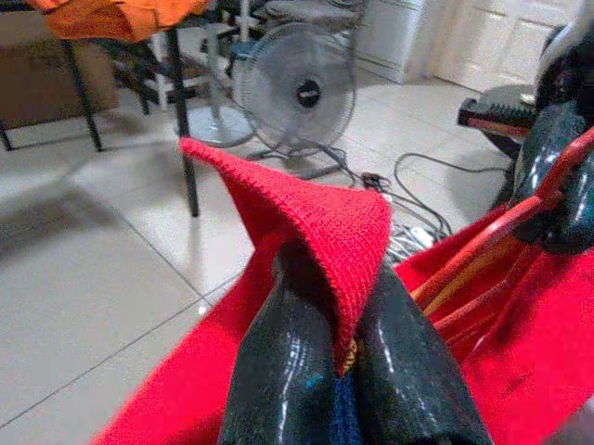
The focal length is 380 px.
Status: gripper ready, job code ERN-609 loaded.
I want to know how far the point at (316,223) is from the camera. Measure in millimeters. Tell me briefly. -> Approximately 63mm.
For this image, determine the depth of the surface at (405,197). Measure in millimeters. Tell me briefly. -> I'd say 1352mm.
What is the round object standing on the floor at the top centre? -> It is an electric fan.
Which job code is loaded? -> The loaded job code is ERN-609.
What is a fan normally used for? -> Blowing air to cool people or a room.
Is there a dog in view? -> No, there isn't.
